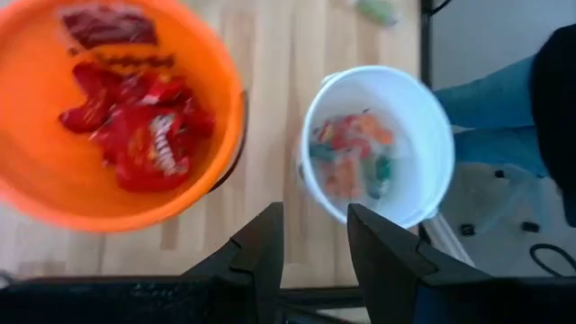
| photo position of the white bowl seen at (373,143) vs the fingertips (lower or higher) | higher |
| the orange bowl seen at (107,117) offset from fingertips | left 6.8 inches, then up 0.3 inches, then forward 6.2 inches |
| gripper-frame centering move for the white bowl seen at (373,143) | right 3.1 inches, then down 1.2 inches |
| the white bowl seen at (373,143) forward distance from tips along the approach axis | 8.0 inches |
